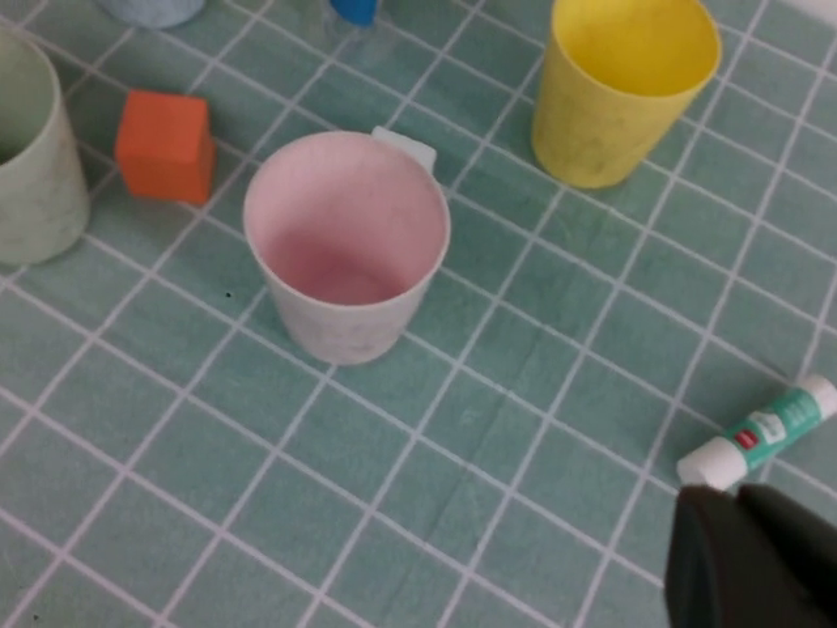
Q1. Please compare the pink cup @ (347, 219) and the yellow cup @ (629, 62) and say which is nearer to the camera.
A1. The closer one is the pink cup.

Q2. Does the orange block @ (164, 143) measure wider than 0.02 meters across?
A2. yes

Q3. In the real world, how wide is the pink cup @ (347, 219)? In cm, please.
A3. My estimate is 7.9 centimeters.

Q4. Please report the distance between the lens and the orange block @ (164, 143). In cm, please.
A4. Looks like 36.9 centimeters.

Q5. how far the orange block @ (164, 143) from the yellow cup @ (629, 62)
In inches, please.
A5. I get 9.6 inches.

